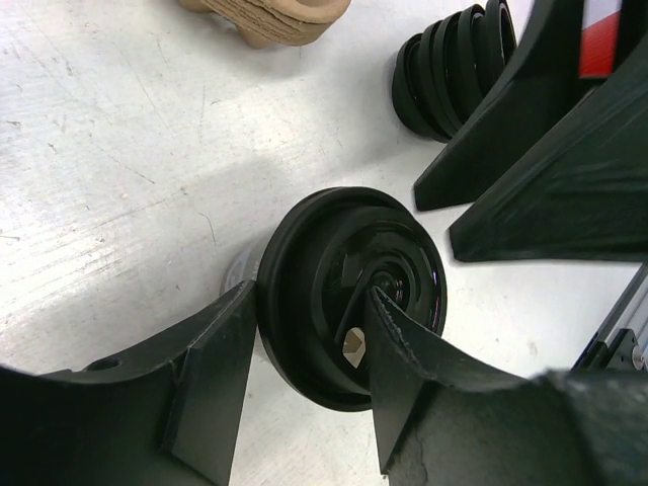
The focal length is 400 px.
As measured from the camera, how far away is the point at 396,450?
0.08 metres

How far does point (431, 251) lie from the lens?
166 millimetres

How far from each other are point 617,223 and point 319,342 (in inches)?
3.87

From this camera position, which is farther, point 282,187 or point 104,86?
point 282,187

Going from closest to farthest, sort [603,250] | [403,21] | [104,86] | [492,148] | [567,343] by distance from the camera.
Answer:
1. [603,250]
2. [492,148]
3. [104,86]
4. [403,21]
5. [567,343]

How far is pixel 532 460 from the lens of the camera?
0.04 m

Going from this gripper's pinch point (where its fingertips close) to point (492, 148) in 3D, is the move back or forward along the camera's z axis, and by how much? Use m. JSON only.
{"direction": "forward", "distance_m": 0.030}

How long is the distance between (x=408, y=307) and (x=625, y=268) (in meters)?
0.51

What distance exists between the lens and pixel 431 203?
7.51 inches

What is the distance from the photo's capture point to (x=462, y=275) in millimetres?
338

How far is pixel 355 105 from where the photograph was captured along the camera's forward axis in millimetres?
296

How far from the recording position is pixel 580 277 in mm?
446

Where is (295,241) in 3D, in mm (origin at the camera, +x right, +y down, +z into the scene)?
(-9, -2, 142)

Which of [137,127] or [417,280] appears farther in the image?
[137,127]

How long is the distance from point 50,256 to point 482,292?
317mm

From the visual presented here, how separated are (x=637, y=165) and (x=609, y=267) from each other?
46.1cm

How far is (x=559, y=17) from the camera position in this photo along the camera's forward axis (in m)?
0.16

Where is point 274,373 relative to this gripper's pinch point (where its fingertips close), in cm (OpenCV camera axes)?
(-2.3, 5.8, 8.9)

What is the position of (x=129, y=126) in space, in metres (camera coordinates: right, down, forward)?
(-0.103, -0.065, 0.210)

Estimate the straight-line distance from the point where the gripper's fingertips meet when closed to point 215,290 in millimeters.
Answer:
94

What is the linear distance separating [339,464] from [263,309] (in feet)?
0.56

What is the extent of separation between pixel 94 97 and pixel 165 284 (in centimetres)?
10.3

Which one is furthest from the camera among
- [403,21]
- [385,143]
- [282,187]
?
[403,21]

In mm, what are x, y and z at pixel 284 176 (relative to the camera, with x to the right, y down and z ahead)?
(-24, -46, 257)

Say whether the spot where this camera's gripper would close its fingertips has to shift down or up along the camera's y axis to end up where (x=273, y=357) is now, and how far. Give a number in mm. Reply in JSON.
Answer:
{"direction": "down", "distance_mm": 20}

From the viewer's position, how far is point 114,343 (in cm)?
19.6

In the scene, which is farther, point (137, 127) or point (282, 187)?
point (282, 187)
